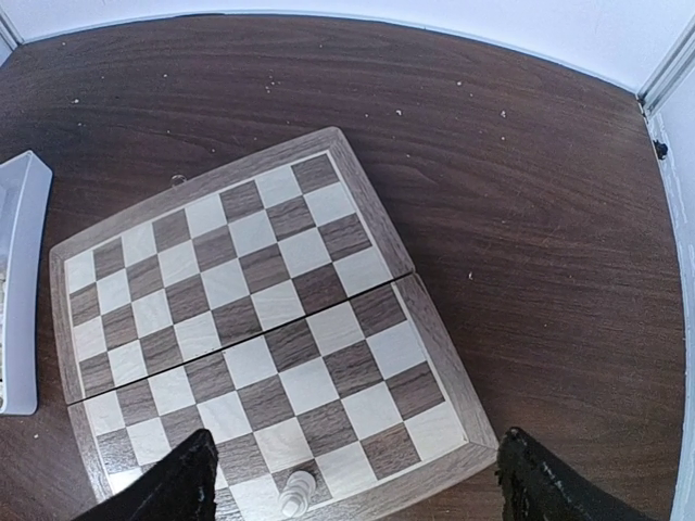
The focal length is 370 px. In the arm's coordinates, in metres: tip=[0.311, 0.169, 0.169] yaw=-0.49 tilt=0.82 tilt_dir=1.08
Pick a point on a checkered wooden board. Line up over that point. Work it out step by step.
Checkered wooden board: at (333, 395)
Going straight down, the gripper lands at: (358, 428)
Error right in the image: about -0.015 m
Error up in the image: about 0.022 m
Image right, in the arm's axes = (cos(yaw), sin(yaw)) = (cos(-0.49), sin(-0.49)) = (0.882, -0.471)
Image up, in the arm's axes = (-sin(yaw), cos(yaw)) = (0.471, 0.882)
Move = error right * image right + error up * image up = -0.015 * (0.882, -0.471) + 0.022 * (0.471, 0.882) = (-0.003, 0.026) m
Target = tip + move = (0.311, 0.169) + (-0.003, 0.026) = (0.308, 0.195) m
Distance to move = sqrt((-0.003)^2 + 0.026^2) = 0.026 m
Lined up already (within 0.02 m)? 0.026 >= 0.02, so no
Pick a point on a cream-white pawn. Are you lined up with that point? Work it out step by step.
Cream-white pawn: at (300, 487)
Going straight down, the gripper lands at: (358, 428)
Error right in the image: about -0.036 m
Error up in the image: about -0.041 m
Image right, in the arm's axes = (cos(yaw), sin(yaw)) = (cos(-0.49), sin(-0.49)) = (0.882, -0.471)
Image up, in the arm's axes = (-sin(yaw), cos(yaw)) = (0.471, 0.882)
Move = error right * image right + error up * image up = -0.036 * (0.882, -0.471) + (-0.041) * (0.471, 0.882) = (-0.051, -0.019) m
Target = tip + move = (0.311, 0.169) + (-0.051, -0.019) = (0.260, 0.150) m
Distance to move = sqrt((-0.051)^2 + (-0.019)^2) = 0.054 m
Lined up (within 0.02 m)? 0.054 >= 0.02, so no
